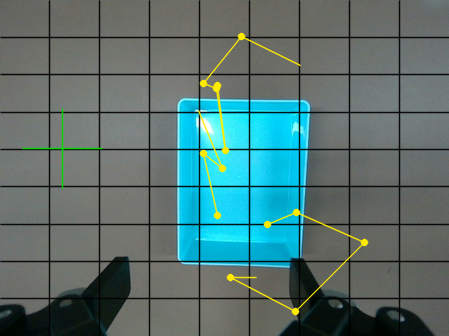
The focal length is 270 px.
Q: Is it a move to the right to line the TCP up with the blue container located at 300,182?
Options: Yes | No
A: Yes
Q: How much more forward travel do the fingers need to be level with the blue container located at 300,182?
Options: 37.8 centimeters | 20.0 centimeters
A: 37.8 centimeters
